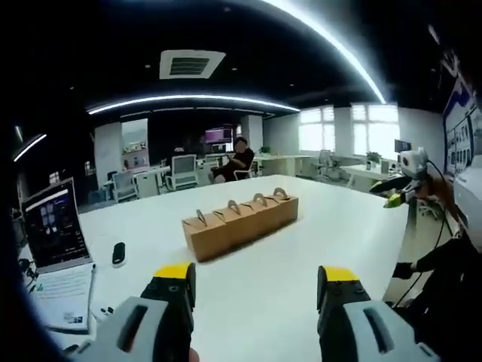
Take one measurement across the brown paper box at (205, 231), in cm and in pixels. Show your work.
True size ≈ 12.4 cm
Edge pixels: (197, 211), (216, 256)
Apparent size = √((216 - 197)² + (256 - 211)²) = 49 px
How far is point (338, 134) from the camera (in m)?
4.267
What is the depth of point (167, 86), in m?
2.449
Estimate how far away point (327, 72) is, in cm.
232.1
